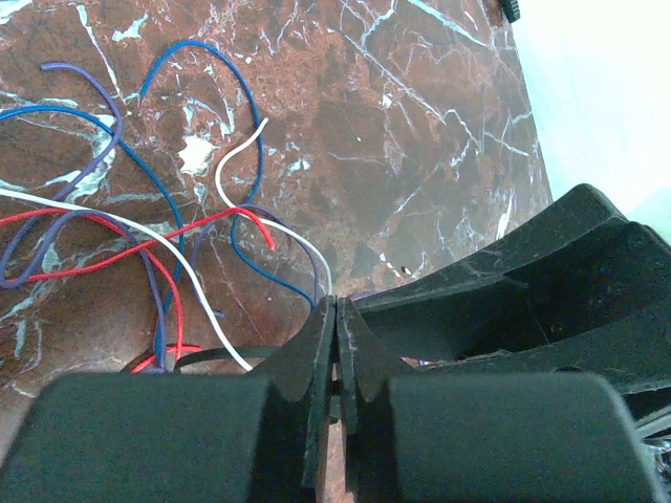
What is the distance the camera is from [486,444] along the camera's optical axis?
0.030 m

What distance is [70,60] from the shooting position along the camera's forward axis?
0.155 meters

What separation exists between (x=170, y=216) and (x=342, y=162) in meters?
0.123

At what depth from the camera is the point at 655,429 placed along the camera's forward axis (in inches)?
5.08

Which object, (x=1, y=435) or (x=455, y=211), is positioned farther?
(x=455, y=211)

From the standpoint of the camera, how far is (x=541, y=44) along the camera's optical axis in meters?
0.552

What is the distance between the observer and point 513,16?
50.3 cm

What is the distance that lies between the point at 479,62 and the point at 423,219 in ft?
0.750

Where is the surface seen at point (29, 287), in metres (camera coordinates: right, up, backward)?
(-0.106, -0.012, -0.140)

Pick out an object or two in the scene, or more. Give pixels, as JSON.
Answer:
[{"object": "wires", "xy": [159, 239]}]

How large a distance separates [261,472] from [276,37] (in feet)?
0.806

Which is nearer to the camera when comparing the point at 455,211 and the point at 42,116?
the point at 42,116

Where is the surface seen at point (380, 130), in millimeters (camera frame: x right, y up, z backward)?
(32, 89, -298)

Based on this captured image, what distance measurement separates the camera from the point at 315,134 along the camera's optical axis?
249mm

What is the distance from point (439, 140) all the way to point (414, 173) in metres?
0.058

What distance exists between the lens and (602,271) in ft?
0.481

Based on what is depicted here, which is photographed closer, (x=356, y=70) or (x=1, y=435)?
(x=1, y=435)

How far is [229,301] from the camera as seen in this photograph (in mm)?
197
